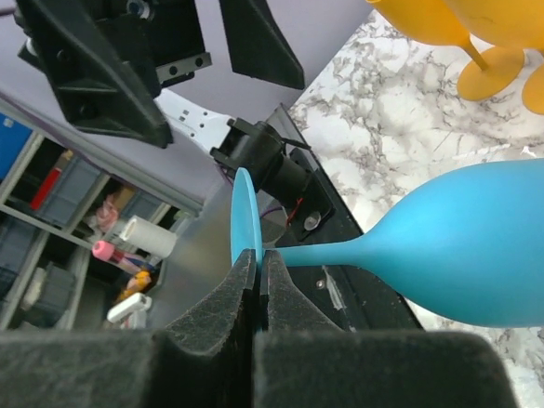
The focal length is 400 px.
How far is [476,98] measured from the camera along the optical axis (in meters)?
0.443

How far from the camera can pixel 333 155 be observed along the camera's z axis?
0.614 m

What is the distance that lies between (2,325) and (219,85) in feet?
5.952

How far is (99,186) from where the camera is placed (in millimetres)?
2263

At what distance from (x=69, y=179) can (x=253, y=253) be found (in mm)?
2348

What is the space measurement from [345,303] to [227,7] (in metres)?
0.327

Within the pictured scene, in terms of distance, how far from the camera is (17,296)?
2.098 meters

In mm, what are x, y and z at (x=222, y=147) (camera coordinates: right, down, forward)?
(-66, -77, 549)

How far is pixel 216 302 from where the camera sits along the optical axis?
3.65 inches

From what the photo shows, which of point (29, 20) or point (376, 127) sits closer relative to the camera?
point (29, 20)

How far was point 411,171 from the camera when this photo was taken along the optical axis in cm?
46.9

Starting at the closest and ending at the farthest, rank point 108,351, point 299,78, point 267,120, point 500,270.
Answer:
1. point 108,351
2. point 500,270
3. point 299,78
4. point 267,120

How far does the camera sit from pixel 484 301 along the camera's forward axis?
162mm

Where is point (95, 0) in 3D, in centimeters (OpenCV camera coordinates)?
(-9.9, -11.4, 22.7)

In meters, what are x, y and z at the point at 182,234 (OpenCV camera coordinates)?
(-0.207, 0.072, 0.943)

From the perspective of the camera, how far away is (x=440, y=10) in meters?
0.362

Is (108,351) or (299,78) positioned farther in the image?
(299,78)

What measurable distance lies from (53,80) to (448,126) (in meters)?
0.401

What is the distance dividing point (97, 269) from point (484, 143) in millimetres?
3037

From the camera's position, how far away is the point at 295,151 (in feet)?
2.276

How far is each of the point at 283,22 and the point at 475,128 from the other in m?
0.471

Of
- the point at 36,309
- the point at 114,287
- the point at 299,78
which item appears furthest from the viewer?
the point at 114,287

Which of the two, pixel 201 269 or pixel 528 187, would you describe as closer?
pixel 528 187
